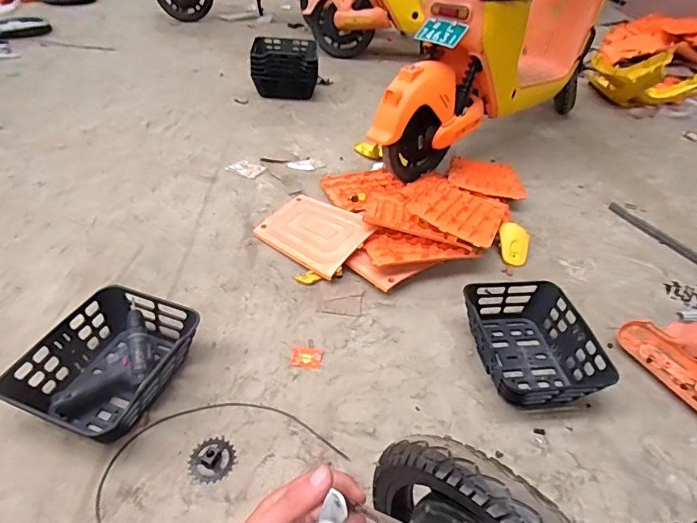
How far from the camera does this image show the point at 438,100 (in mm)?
1471

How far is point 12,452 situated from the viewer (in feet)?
2.83

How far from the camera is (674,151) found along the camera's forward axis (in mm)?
2091

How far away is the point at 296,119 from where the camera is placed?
6.617ft

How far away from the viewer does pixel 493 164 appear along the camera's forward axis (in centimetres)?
184.1

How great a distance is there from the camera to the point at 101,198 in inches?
58.16

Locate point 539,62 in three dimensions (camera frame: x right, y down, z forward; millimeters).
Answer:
(857, -894, 2008)

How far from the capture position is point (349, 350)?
1.10 meters

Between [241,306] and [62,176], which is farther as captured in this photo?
[62,176]

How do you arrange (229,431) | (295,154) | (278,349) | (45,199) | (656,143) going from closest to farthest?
(229,431) → (278,349) → (45,199) → (295,154) → (656,143)

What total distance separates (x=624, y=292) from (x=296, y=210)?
1.04 m

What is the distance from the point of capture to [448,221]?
1345 mm

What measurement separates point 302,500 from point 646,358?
1.17 meters

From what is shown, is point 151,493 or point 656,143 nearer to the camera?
point 151,493

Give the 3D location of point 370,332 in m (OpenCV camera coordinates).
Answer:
(0.056, 0.182, 1.145)

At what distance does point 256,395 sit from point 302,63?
1665 mm

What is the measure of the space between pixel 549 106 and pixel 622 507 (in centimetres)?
201.8

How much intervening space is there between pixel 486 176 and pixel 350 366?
3.310 feet

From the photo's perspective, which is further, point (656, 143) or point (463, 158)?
point (656, 143)

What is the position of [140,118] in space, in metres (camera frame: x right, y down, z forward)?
(-0.883, -0.605, 1.912)

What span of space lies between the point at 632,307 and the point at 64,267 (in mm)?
1613

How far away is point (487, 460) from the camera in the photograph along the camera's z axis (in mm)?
514

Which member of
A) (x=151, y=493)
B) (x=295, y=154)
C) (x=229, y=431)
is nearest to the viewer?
(x=151, y=493)
